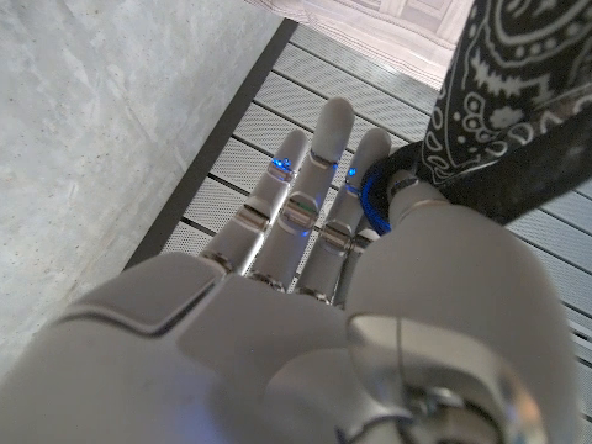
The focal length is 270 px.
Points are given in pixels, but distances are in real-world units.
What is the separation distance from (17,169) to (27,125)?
0.081 m

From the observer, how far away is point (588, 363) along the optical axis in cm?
108.4

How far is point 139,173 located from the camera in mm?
909

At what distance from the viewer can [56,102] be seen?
590mm

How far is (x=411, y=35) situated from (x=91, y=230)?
893mm

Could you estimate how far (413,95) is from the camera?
4.677 feet

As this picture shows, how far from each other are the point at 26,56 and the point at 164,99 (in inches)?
14.88

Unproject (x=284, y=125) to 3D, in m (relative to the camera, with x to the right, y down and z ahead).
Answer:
(-0.046, -0.408, 1.279)

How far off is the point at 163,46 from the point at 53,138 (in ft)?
1.180

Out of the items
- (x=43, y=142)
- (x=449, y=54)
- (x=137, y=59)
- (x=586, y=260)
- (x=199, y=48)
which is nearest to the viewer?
(x=449, y=54)

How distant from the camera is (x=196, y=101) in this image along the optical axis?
1041 millimetres

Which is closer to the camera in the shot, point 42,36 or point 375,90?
point 42,36

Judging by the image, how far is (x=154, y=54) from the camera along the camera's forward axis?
30.38 inches

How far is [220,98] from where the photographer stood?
1.188 meters

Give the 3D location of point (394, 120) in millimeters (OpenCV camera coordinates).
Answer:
(500, -473, 1361)

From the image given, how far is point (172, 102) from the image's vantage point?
0.916m

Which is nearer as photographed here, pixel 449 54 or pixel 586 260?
pixel 449 54

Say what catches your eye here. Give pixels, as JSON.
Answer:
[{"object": "black bandana", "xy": [560, 112]}]
